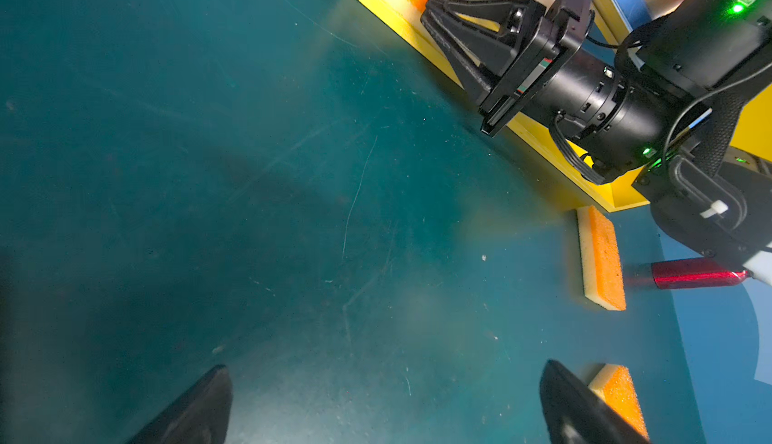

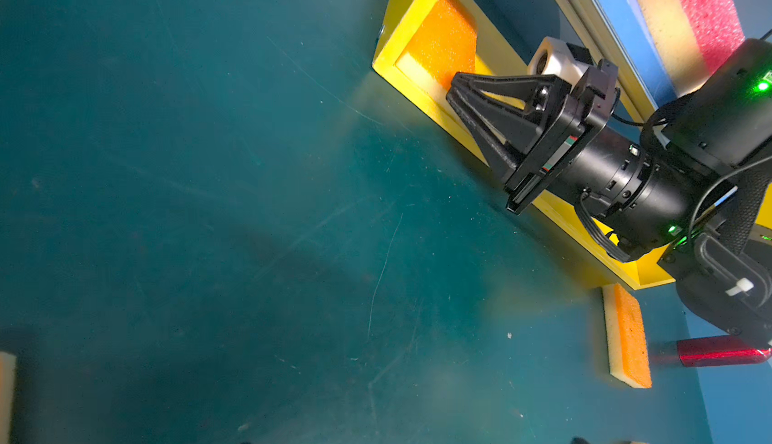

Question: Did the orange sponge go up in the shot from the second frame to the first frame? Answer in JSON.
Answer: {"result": "yes"}

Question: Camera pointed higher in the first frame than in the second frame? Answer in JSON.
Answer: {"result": "no"}

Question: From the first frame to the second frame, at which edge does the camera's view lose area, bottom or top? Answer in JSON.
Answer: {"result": "bottom"}

